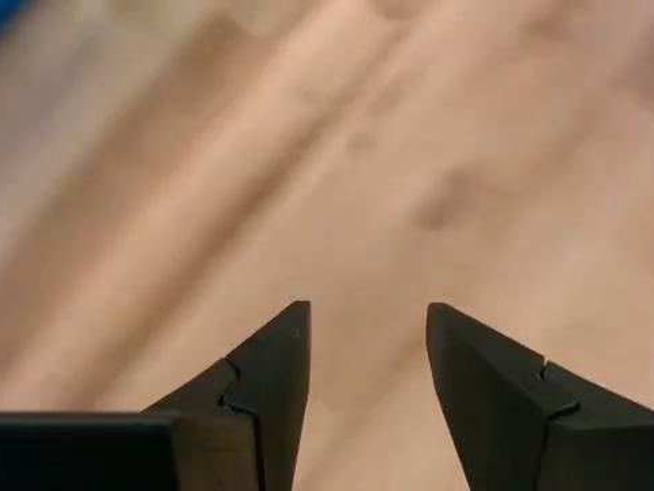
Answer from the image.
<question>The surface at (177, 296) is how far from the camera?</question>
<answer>Close to 0.210 meters.</answer>
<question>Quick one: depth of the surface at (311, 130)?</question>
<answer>Around 0.216 meters.</answer>
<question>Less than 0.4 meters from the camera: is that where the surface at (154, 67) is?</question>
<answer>yes</answer>
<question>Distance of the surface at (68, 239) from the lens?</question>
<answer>Its depth is about 0.214 meters.</answer>
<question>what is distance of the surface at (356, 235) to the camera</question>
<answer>I'd estimate 0.211 meters.</answer>
